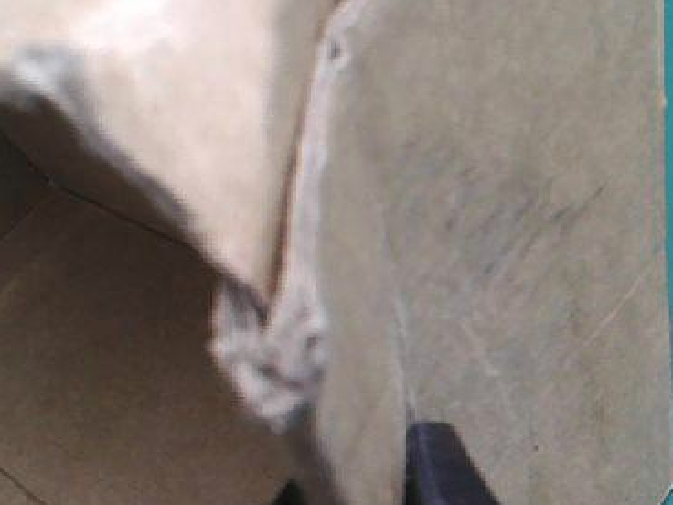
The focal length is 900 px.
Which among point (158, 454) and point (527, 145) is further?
point (158, 454)

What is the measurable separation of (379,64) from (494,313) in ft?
0.157

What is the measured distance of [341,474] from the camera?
0.271ft

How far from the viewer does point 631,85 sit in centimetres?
13.3

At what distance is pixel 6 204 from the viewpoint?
295 millimetres

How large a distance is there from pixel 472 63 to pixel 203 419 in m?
0.168

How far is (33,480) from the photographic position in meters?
0.259

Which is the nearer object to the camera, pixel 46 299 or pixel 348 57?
pixel 348 57

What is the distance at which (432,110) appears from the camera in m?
0.098

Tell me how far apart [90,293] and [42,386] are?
30mm

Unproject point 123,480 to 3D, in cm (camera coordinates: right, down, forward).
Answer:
(-5.7, 6.2, 24.8)

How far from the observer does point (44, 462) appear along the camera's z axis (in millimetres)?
261

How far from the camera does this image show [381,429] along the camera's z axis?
9.4 cm

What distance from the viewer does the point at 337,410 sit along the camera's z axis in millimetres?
81

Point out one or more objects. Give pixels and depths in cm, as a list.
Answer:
- box (525, 216): 12.2 cm

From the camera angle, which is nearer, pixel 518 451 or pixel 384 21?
pixel 384 21

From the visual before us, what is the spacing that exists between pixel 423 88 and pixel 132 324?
0.191 meters

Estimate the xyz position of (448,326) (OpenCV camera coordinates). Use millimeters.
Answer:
(14, 9, 115)
